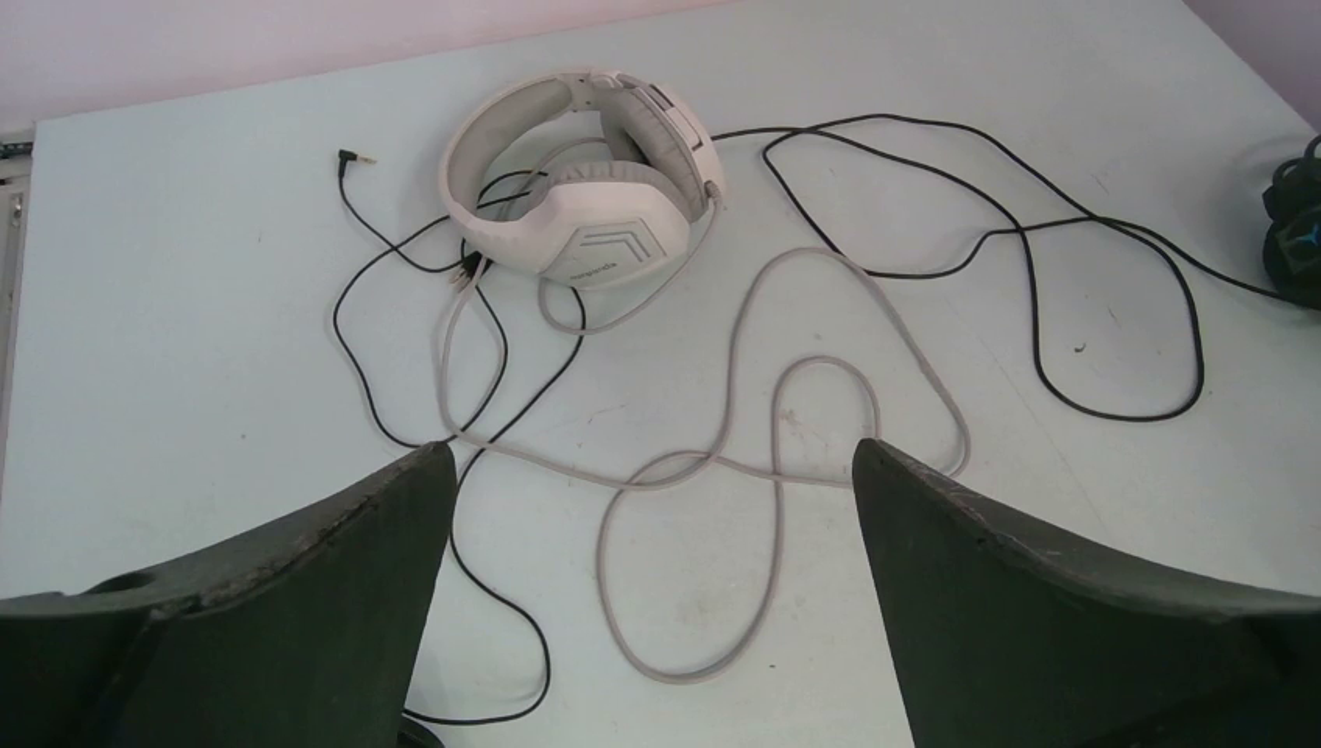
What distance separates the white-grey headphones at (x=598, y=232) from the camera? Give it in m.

0.434 metres

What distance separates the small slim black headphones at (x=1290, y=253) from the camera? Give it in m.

0.516 metres

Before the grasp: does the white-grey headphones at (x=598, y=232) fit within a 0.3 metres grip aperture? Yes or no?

yes

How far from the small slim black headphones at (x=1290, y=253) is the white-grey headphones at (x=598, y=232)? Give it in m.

0.536 metres

